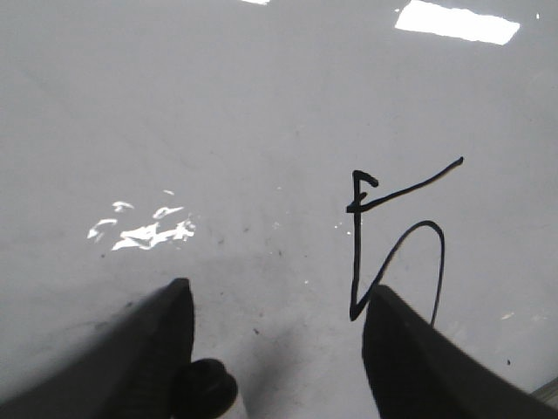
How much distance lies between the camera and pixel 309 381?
155 mm

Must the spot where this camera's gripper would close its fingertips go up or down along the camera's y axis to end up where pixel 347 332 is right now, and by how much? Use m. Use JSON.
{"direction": "down", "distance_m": 0.020}

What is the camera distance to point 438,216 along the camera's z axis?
0.19 meters

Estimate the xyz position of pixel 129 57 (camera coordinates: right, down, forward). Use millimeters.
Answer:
(-40, -36, 116)

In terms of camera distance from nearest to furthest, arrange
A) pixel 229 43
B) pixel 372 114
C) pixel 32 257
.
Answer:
pixel 32 257 < pixel 229 43 < pixel 372 114

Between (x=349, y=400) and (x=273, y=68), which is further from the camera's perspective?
(x=349, y=400)

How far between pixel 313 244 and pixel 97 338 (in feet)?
0.24

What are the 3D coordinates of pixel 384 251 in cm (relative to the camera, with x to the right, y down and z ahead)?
(4.2, 2.4, 17.2)

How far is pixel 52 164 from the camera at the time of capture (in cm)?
10.8

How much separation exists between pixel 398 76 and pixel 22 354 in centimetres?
15.4

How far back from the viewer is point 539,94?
22.6 centimetres

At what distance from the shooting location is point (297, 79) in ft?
0.48

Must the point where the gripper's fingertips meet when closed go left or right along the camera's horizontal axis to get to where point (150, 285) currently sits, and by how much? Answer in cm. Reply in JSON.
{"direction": "left", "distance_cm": 3.6}

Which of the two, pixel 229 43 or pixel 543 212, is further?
pixel 543 212

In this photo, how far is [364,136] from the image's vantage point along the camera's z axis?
0.16 meters

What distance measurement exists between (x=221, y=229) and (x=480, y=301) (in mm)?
143

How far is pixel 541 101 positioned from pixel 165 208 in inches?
8.15

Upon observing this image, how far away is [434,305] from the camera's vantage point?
0.623 feet

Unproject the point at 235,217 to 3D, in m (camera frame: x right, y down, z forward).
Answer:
(-0.014, 0.008, 0.136)

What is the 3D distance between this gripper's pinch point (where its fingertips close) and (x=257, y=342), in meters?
0.03

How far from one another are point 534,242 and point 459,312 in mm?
69

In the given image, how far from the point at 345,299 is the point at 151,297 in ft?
0.24

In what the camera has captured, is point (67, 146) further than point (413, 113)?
No

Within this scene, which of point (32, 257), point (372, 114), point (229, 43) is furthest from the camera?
point (372, 114)

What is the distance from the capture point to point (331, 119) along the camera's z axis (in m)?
0.15

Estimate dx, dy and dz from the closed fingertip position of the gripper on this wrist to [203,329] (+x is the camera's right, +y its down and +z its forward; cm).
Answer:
(-2.3, 0.9, 1.6)

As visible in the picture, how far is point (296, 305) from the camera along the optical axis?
5.90 inches
